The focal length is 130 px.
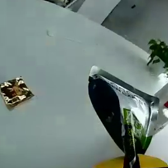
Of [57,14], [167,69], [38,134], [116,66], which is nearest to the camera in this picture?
[38,134]

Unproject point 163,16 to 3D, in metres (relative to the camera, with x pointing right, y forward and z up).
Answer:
(1.603, 2.236, 1.579)

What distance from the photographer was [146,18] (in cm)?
255.3

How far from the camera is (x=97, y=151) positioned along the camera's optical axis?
0.776 ft

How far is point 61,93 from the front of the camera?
311 mm

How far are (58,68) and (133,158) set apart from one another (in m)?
0.322

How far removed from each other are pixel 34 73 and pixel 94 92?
232 mm

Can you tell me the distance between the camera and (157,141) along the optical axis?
13.51 inches

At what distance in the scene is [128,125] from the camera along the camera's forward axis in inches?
4.23

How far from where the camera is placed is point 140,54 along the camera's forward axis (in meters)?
1.229

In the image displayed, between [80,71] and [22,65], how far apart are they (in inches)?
7.25

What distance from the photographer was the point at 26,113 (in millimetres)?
227

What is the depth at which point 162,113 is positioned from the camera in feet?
0.756

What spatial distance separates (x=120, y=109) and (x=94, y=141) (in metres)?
0.167

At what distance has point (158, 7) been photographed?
2315mm

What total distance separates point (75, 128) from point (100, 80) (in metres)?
0.157

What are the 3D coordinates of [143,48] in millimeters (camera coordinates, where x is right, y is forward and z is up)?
(1267, 2606, 817)

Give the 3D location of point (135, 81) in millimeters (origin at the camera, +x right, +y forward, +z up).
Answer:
(252, 608, 16)

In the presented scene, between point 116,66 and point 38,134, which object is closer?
point 38,134

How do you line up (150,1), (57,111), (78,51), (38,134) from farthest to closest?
(150,1) > (78,51) > (57,111) > (38,134)

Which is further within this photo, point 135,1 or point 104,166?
point 135,1

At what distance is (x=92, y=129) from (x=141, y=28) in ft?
9.940

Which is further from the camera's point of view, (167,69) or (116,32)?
(116,32)
